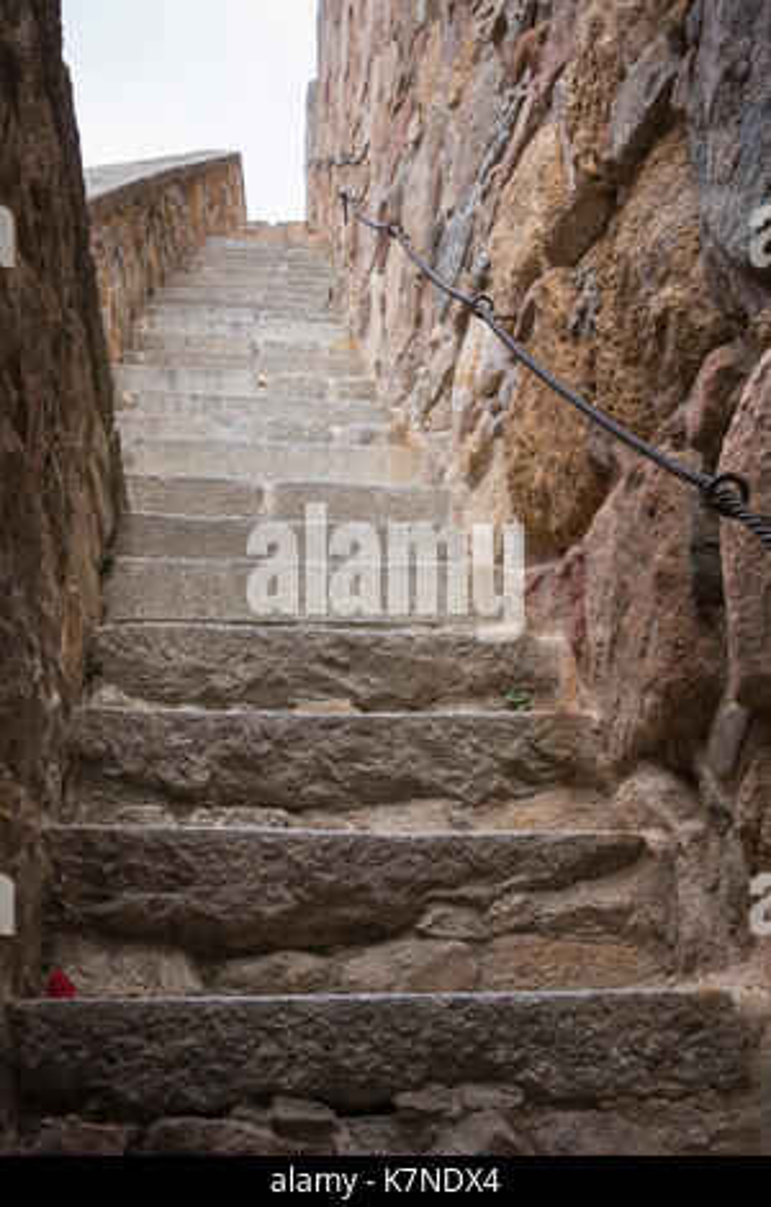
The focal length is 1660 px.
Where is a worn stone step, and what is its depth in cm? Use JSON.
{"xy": [358, 910], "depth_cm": 276.7}
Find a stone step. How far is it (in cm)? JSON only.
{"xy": [404, 1059], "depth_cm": 250.7}
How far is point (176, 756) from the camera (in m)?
2.989
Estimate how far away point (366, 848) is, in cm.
279.1
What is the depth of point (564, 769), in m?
3.093
